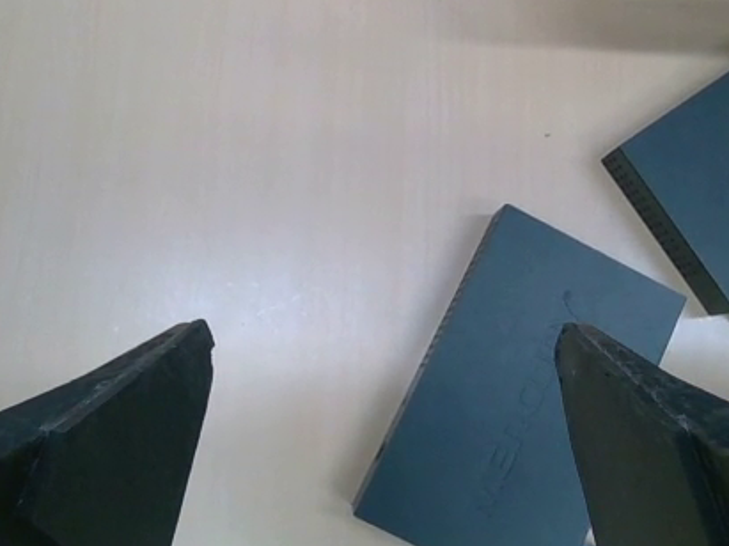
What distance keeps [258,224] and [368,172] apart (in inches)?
2.36

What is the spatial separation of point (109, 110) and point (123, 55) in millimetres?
29

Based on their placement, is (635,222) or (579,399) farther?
(635,222)

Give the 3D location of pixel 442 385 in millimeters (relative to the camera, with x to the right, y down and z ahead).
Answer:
(35, 50, 311)

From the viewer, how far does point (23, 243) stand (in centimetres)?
33.6

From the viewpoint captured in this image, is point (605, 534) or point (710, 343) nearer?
point (605, 534)

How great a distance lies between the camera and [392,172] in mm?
348

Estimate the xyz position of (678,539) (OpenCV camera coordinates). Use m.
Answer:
(0.040, 0.034, 0.086)

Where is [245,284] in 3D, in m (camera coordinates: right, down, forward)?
(-0.057, 0.005, 0.338)

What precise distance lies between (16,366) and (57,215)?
0.072 meters

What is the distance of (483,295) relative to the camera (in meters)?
0.317

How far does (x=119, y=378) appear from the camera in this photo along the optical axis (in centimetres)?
11.2

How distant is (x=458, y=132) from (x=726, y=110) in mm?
135

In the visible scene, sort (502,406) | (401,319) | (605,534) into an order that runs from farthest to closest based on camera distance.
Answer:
(401,319), (502,406), (605,534)

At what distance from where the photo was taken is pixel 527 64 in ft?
1.174

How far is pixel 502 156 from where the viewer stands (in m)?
0.351

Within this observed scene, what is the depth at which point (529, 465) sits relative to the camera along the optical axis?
308 mm

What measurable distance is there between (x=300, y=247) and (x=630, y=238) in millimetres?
168

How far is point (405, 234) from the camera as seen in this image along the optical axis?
34.5 centimetres

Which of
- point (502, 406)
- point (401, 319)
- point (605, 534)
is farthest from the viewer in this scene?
point (401, 319)

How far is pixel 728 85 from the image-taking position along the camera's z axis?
1.101ft

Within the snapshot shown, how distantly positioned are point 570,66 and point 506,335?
5.97 inches

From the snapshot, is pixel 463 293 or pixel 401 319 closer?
pixel 463 293
